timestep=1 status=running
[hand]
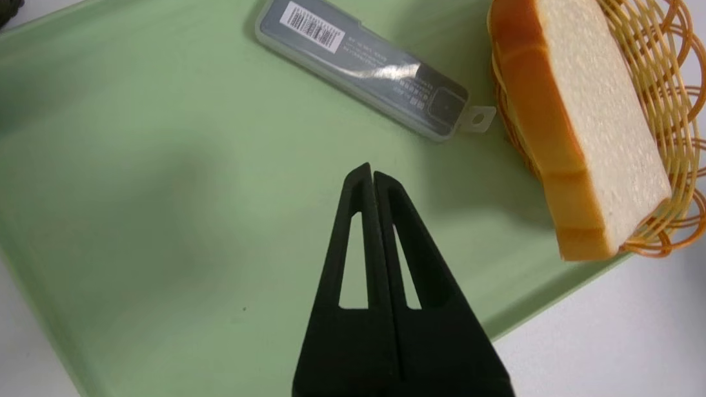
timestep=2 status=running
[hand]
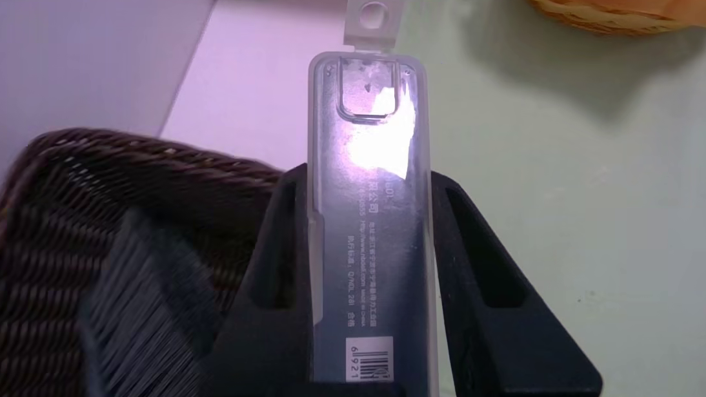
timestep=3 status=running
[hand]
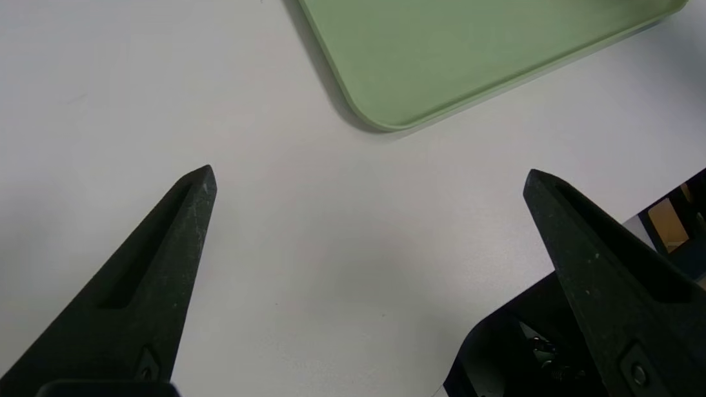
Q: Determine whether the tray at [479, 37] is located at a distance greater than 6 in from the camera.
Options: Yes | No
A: Yes
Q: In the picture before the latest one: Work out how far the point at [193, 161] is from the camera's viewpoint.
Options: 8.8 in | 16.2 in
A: 8.8 in
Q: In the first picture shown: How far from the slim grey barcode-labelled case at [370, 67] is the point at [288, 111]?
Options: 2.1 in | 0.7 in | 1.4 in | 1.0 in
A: 2.1 in
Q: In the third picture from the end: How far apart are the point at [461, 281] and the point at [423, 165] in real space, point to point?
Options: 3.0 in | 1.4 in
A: 3.0 in
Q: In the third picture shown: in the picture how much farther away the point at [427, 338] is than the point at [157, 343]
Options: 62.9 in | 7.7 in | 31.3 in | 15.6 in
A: 7.7 in
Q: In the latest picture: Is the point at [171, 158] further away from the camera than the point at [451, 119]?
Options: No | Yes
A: No
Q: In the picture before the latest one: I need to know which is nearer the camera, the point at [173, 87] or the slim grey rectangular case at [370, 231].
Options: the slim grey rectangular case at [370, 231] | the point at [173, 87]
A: the slim grey rectangular case at [370, 231]
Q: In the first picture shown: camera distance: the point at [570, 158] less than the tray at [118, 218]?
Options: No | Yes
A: Yes
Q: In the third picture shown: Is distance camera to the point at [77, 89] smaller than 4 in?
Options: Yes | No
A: No
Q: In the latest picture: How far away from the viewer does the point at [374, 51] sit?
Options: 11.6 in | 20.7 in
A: 11.6 in
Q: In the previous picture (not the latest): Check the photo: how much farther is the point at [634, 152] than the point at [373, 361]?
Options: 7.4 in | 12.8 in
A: 7.4 in
